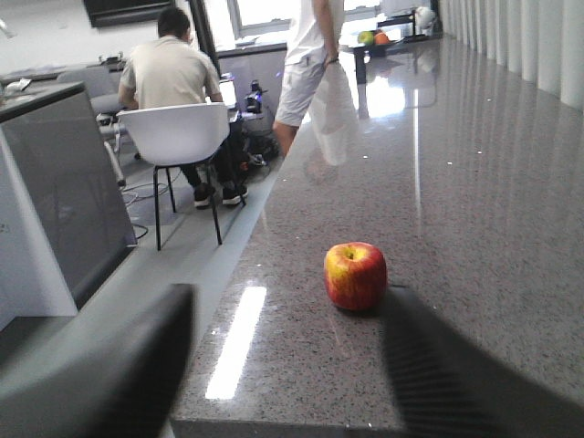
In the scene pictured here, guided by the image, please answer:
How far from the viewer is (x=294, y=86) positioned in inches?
96.22

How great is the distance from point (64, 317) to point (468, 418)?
7.801 feet

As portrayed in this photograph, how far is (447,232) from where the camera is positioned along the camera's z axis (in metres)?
0.636

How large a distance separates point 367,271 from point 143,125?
2.096m

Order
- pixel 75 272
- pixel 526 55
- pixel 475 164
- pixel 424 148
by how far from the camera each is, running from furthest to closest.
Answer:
pixel 75 272
pixel 526 55
pixel 424 148
pixel 475 164

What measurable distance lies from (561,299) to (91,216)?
2.243 metres

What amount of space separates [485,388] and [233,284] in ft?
1.744

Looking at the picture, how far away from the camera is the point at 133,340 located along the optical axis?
9.3 cm

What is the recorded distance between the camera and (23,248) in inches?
78.69

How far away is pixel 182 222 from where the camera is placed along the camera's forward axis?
9.560 ft

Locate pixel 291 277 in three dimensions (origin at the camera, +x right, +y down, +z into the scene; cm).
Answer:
(0.1, 9.5, 58.7)

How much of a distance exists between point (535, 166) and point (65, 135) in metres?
2.025

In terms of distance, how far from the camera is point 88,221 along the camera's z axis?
2.280 metres

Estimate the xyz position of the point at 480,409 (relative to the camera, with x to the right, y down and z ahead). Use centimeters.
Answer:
(3.0, 3.2, 7.1)

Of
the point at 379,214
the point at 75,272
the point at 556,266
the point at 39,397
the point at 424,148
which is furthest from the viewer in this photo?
the point at 75,272

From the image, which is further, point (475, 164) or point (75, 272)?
point (75, 272)

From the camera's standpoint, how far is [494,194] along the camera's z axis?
0.719 meters

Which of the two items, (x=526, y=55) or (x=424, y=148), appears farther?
(x=526, y=55)

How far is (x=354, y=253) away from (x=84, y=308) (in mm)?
2012

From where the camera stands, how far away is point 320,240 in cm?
66.6

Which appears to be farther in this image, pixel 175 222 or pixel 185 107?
pixel 175 222

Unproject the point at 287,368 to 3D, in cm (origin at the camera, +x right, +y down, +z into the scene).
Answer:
(-0.3, 16.0, 44.3)

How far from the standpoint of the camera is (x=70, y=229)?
214.0 centimetres
